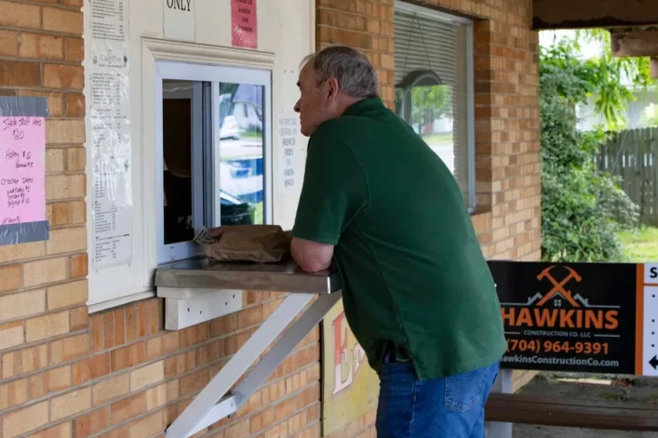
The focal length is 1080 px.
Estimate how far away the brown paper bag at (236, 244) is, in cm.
388.9
